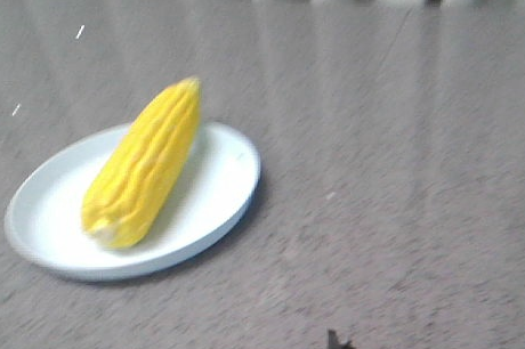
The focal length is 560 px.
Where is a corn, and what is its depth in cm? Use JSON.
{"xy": [126, 196], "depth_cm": 37.5}
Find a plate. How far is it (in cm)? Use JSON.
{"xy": [210, 199], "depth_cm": 43.8}
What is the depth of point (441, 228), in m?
0.395
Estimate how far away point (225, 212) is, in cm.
42.0
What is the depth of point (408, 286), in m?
0.356
